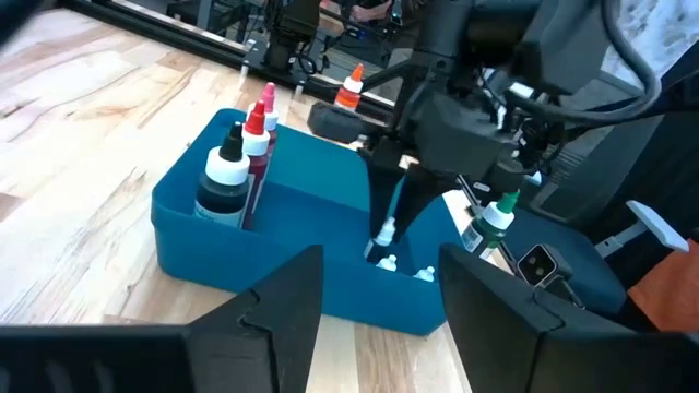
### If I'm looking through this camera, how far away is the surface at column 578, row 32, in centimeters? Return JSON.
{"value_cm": 19.8}

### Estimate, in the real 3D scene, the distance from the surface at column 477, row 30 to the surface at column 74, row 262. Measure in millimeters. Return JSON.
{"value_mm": 315}

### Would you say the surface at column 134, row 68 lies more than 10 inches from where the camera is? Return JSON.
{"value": true}

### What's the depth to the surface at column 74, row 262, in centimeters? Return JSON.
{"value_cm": 24.2}

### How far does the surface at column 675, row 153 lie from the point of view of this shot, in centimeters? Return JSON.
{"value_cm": 136.7}

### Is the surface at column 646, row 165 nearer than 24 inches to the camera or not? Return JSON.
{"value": false}

